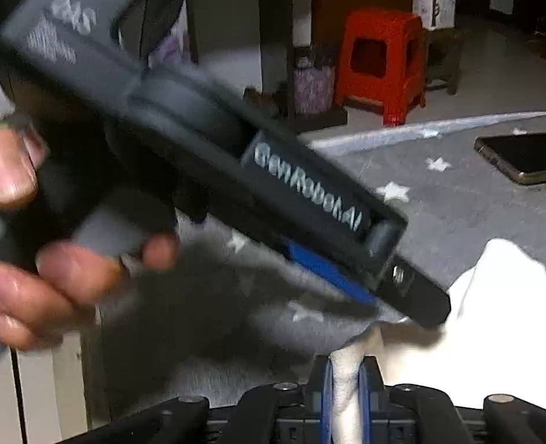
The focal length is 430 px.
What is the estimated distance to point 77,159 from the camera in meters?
0.139

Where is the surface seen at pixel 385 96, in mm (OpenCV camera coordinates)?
(503, -590, 1901)

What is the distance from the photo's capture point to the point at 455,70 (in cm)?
227.5

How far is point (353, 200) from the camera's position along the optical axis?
11.2 centimetres

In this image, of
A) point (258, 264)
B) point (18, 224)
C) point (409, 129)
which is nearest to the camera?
point (18, 224)

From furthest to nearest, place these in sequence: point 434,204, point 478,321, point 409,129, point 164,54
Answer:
point 164,54, point 409,129, point 434,204, point 478,321

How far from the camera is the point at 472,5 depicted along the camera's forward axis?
4026 millimetres

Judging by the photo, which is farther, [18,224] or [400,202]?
[400,202]

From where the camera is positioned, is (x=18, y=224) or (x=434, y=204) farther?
(x=434, y=204)

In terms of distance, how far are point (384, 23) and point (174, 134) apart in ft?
6.346

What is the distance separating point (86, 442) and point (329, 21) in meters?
2.166

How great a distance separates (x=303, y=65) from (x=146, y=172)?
1773mm

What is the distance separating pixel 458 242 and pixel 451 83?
2354 mm

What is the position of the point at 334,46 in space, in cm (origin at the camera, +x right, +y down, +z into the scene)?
(27.0, -84.4, 194.3)

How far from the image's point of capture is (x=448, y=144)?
1.289 feet

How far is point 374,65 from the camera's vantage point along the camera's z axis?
6.173 ft

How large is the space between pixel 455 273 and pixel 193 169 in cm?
20.2

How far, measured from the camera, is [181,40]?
1657 mm

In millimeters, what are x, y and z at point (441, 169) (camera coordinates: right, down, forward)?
(144, -47, 355)

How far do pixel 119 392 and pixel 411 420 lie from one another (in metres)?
0.173

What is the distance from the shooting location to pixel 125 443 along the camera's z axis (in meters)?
0.071

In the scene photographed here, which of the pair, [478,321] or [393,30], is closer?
[478,321]

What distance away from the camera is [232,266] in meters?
0.276
